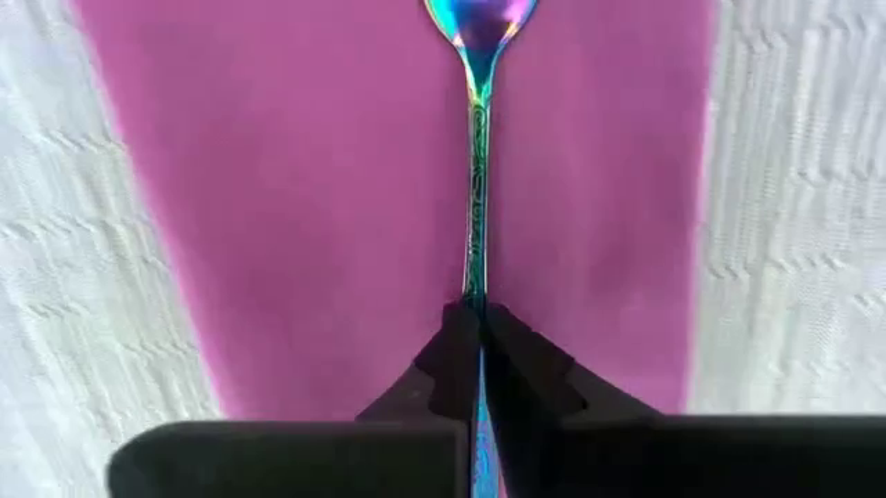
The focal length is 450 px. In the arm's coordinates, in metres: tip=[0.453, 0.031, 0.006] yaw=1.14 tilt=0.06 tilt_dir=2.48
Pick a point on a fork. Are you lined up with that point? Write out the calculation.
Fork: at (476, 208)
Where the gripper would land: (481, 316)
Gap right in the picture ≈ -0.002 m
Gap up in the picture ≈ 0.029 m
Picture right, in the arm's axes = (cos(yaw), sin(yaw)) = (cos(1.14), sin(1.14)) = (0.418, 0.909)
Picture up, in the arm's axes = (-sin(yaw), cos(yaw)) = (-0.909, 0.418)
Move = gap right · picture right + gap up · picture up = -0.002 · (0.418, 0.909) + 0.029 · (-0.909, 0.418) = (-0.027, 0.010) m
New position = tip + move = (0.453, 0.031) + (-0.027, 0.010) = (0.426, 0.041) m
Length of the move = √((-0.027)² + 0.010²) = 0.029 m
Lined up (within 0.02 m)? 0.029 ≥ 0.02, so no
